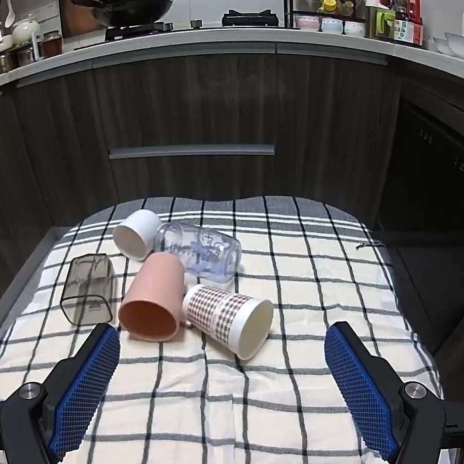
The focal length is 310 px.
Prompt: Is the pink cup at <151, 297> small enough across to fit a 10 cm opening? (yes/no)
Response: Yes.

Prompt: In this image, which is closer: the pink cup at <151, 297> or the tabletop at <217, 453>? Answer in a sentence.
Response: Depth-wise, of the pink cup at <151, 297> and the tabletop at <217, 453>, the nearer is the tabletop.

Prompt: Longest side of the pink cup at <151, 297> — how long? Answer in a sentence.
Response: The true length of the pink cup at <151, 297>, not its pixel size, is 12.0 cm.

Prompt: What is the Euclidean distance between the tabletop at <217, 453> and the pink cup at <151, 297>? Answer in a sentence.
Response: Measured in 3D, the distance from the tabletop at <217, 453> to the pink cup at <151, 297> is 18.5 cm.

